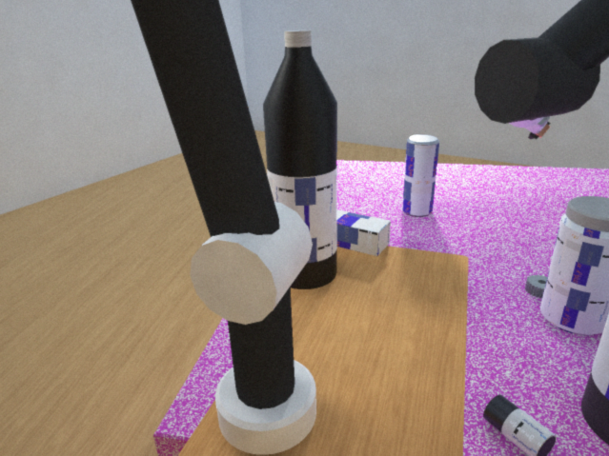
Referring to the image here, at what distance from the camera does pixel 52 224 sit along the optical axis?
8.045 feet

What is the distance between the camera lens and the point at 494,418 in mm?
383

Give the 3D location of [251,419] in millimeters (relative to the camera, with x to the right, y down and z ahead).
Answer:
(-43, 154, 366)

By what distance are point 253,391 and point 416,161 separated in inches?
20.03

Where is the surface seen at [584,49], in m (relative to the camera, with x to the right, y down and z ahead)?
(0.350, -0.223, 0.569)

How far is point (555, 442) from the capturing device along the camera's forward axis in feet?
1.20

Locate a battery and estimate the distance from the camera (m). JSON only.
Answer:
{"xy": [519, 426], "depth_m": 0.367}

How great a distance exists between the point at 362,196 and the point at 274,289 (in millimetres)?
614

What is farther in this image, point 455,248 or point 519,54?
point 455,248

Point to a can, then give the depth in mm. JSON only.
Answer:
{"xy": [420, 175], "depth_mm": 761}

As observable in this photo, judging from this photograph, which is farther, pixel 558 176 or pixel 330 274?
pixel 558 176

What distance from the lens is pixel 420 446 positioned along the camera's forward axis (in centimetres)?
38.0

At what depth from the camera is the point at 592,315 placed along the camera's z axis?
0.48m

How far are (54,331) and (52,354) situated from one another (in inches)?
5.18

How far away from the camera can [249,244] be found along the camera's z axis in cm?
30.1

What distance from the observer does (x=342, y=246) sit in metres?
0.70

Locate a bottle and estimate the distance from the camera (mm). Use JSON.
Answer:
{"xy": [305, 153], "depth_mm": 521}

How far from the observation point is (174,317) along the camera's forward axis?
166.3cm

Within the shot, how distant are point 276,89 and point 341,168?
55.5 cm

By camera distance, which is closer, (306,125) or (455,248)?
(306,125)
